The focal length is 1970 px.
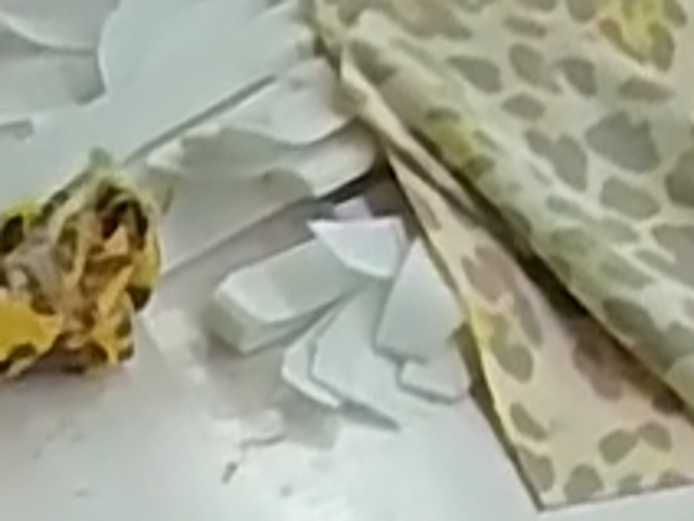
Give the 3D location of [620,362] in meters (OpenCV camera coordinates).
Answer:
(0.066, 0.025, 0.479)

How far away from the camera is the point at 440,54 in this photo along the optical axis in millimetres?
540

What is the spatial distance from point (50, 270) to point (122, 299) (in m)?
0.022

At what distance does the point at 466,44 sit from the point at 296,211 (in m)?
0.073

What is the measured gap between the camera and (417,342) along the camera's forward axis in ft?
1.557

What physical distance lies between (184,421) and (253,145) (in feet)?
0.260

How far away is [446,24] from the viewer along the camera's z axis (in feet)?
1.826

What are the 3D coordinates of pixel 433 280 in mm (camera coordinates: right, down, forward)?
(21, 5, 486)

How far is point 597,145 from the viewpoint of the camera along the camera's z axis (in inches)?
20.76

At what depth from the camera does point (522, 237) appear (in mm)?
497

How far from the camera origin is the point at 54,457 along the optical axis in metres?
0.456

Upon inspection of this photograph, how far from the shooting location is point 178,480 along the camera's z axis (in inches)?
17.63

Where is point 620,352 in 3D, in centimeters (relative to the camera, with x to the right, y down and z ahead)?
(6.6, 2.2, 47.9)

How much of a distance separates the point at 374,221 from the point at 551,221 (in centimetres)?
4.5

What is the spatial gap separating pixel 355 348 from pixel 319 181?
0.055 metres

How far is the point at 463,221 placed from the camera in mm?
500

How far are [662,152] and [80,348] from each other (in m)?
0.166

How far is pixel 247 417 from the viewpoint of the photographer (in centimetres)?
46.7
